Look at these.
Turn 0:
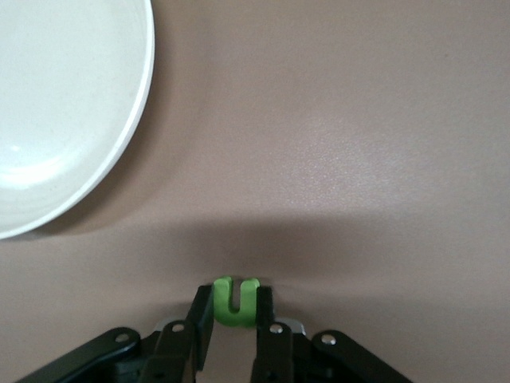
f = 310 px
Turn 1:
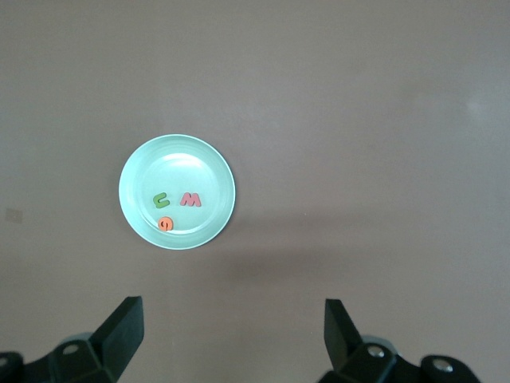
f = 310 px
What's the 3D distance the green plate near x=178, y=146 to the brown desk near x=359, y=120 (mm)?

roughly 320mm

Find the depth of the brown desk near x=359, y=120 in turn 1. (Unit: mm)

Approximately 538mm.

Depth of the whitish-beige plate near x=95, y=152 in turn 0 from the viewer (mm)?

178mm.

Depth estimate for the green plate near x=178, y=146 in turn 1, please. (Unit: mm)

The green plate near x=178, y=146 in turn 1 sits about 535mm away.

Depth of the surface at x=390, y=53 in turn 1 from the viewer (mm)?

Looks like 527mm.

